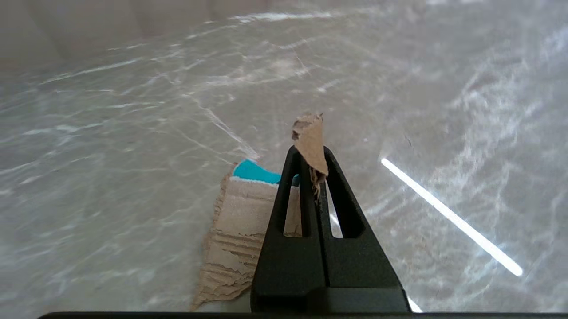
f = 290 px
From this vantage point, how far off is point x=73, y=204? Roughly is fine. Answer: Its depth is about 8 inches.
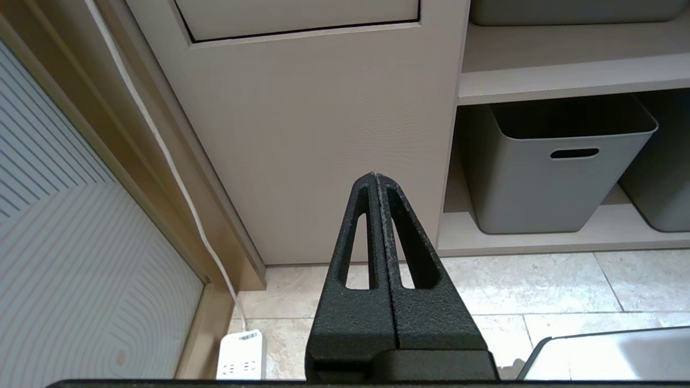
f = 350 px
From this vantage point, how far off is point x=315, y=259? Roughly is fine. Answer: Its depth is about 34 inches.
